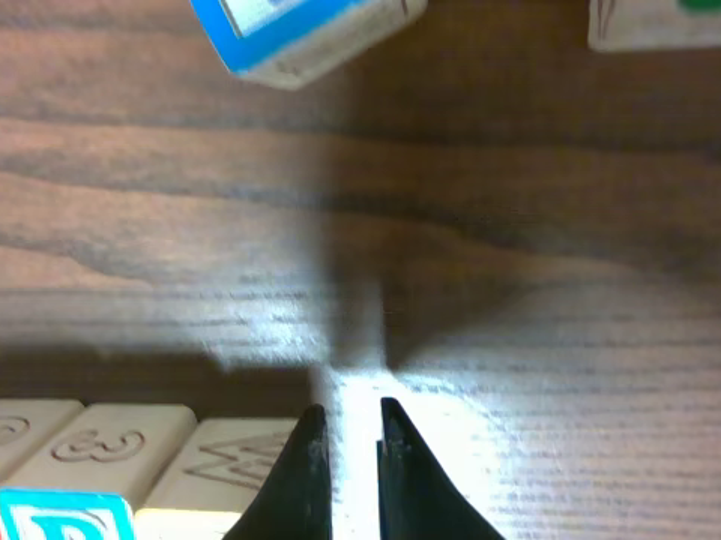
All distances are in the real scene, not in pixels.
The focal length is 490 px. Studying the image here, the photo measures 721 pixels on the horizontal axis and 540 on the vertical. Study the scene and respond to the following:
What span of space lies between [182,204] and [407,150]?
0.05m

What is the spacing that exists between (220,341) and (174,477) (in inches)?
1.18

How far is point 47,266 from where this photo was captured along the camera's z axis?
111 millimetres

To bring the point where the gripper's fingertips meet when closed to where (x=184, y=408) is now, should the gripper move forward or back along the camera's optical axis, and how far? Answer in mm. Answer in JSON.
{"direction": "forward", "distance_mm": 22}

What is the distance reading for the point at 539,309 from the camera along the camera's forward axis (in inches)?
3.95

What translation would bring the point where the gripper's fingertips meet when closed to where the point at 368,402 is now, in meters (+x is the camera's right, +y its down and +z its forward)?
(0.006, -0.004, 0.016)

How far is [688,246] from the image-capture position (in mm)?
93

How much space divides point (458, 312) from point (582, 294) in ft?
0.08

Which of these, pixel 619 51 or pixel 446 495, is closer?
pixel 446 495

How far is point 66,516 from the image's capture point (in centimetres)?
9.2

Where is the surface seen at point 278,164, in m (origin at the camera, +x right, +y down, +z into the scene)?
(-0.017, -0.021, 0.098)

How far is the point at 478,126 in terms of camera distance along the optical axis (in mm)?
92

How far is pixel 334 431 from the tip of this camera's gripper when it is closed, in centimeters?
2.0

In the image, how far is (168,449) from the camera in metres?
0.10

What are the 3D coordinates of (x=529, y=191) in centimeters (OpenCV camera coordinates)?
(3.2, -1.5, 9.4)

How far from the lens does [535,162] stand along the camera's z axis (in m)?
0.09

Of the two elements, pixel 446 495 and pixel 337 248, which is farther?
pixel 337 248

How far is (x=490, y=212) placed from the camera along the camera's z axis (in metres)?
0.10

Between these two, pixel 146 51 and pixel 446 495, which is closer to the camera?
pixel 446 495

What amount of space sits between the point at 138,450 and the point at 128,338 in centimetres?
2.7

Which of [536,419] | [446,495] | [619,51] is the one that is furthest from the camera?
[536,419]

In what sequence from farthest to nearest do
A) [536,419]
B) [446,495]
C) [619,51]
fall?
[536,419] > [619,51] > [446,495]

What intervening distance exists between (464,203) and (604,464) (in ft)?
0.22

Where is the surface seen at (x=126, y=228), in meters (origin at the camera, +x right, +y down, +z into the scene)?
(-0.052, -0.009, 0.106)

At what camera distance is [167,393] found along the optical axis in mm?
117

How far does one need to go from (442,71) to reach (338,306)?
0.168 ft

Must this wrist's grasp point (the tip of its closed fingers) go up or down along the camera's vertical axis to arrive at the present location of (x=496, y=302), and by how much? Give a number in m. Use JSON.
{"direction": "up", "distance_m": 0.028}
